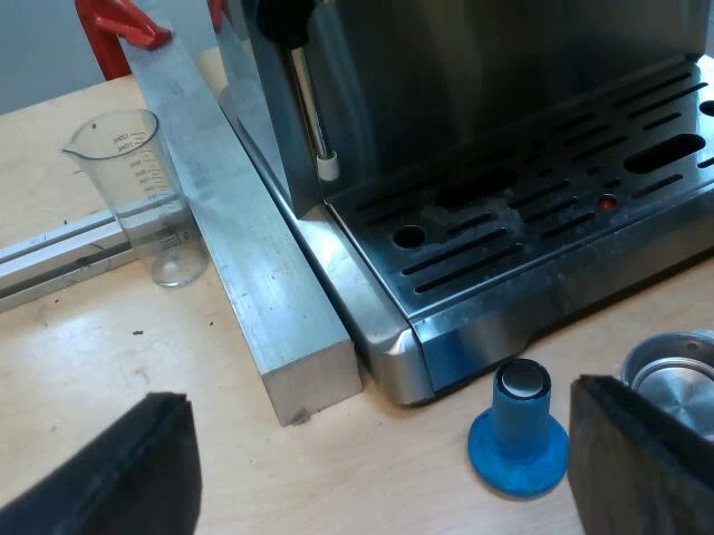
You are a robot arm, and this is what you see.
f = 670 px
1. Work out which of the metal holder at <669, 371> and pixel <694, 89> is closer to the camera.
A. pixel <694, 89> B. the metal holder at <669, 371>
B
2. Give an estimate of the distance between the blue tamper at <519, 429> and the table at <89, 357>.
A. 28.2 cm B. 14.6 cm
A
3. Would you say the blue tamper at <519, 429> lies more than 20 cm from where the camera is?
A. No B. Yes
B
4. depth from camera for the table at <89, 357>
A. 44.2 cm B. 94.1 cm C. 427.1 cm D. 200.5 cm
A
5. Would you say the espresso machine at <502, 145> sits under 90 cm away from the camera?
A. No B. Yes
B
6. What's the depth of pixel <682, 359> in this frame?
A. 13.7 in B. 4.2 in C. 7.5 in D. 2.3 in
A
